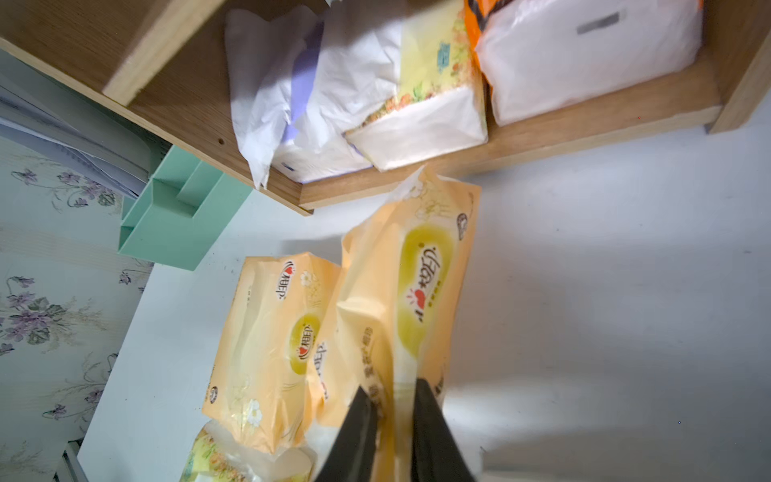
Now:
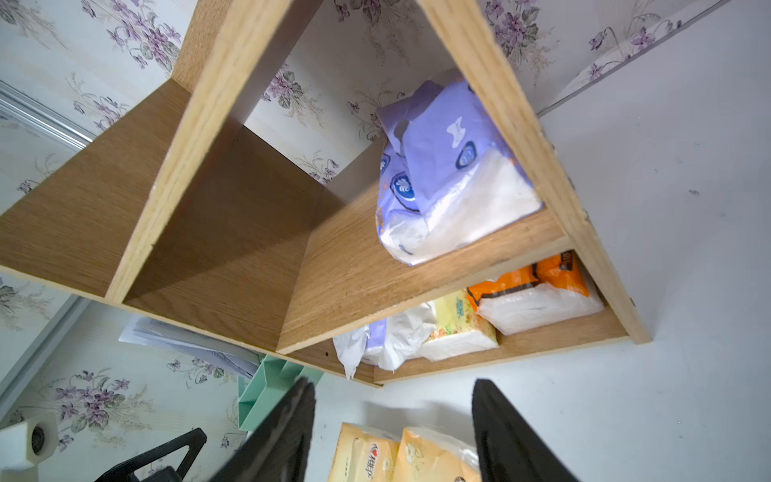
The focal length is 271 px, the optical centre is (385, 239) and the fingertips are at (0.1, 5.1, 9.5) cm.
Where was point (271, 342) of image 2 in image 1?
[96, 75]
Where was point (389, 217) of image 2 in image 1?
out of view
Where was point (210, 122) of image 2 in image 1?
out of view
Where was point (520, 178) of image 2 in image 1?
out of view
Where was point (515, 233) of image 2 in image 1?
out of view
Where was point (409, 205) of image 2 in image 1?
out of view
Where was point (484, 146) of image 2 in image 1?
out of view
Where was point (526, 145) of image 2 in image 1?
out of view
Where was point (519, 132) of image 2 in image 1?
out of view
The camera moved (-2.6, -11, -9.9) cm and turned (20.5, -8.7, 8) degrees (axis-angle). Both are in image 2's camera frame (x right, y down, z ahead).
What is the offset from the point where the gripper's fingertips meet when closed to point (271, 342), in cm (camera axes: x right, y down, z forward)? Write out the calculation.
In image 1: (96, 75)
Lens distortion: small, but non-square pixels can throw off triangulation
Depth ≈ 30.3 cm
Right of the camera ≈ -12.8 cm
Down from the camera ≈ 10.7 cm
Offset = (right, down, depth) - fingertips = (-12.8, 10.7, 30.3) - (0.1, 5.1, 9.5) = (-12.9, 5.6, 20.8) cm
Between the fingers? no
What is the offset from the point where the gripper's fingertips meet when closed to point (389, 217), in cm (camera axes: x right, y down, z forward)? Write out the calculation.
In image 1: out of view, so can't triangulate
Depth ≈ 18.2 cm
Right of the camera = (x - centre x) × depth / focal length = (389 - 385) × 18.2 / 271 = 0.3 cm
Down from the camera = (y - centre y) × depth / focal length = (217 - 239) × 18.2 / 271 = -1.5 cm
Offset = (right, down, depth) - fingertips = (0.3, -1.5, 18.2) - (0.1, 5.1, 9.5) = (0.2, -6.6, 8.7) cm
Between the fingers? no
